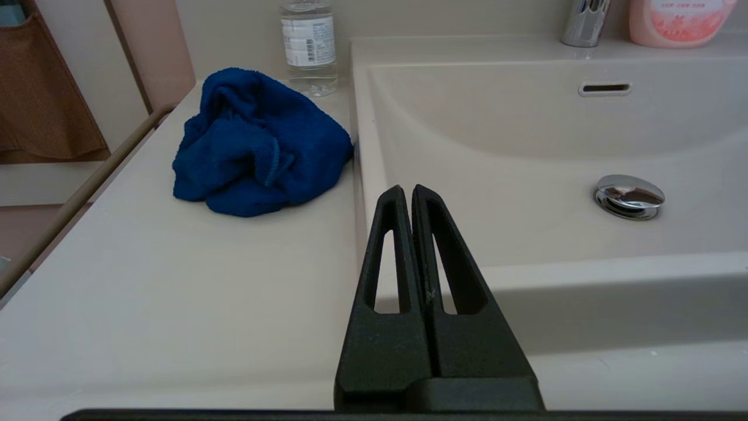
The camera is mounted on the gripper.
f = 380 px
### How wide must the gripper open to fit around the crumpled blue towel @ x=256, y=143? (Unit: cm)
13.9cm

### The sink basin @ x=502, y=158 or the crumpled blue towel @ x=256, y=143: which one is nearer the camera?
the crumpled blue towel

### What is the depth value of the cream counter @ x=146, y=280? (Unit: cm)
25.5cm

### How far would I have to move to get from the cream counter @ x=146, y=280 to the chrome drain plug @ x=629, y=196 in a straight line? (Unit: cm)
47.5cm

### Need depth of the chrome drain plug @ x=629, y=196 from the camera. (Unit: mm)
422mm

